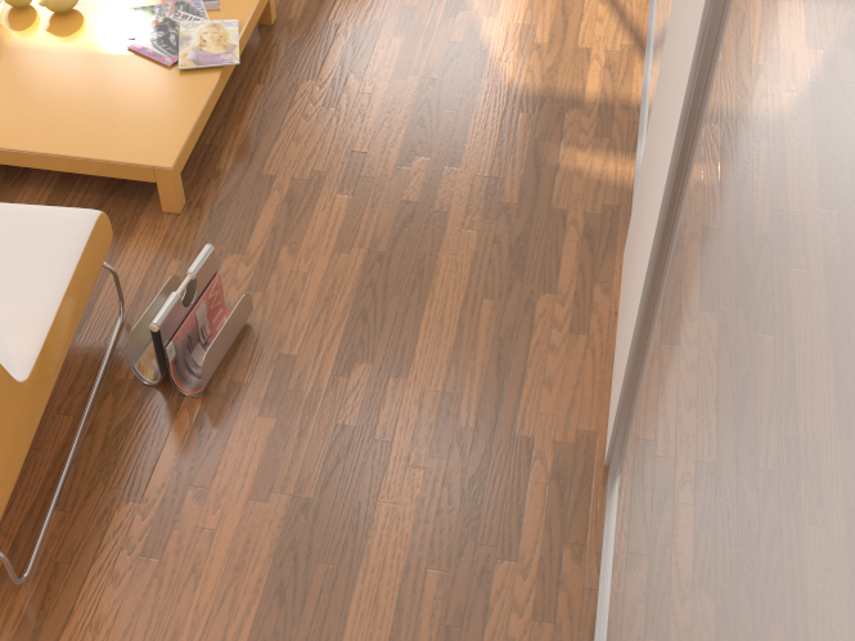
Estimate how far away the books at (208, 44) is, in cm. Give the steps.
Opposite edges: (178, 44), (238, 44)
Physical size ≈ 17.1 cm
Size in pixels = 238 - 178 = 60 px
Focal length ≈ 1140 px
Distance = focal length × physical size / size in pixels = 1140 × 17.1 / 60 = 324.9 cm
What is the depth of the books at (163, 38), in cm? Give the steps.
Opposite edges: (186, 3), (147, 59)
Physical size ≈ 19.6 cm
Size in pixels = √((186 - 147)² + (59 - 3)²) = 68 px
Distance = focal length × physical size / size in pixels = 1140 × 19.6 / 68 = 328.6 cm
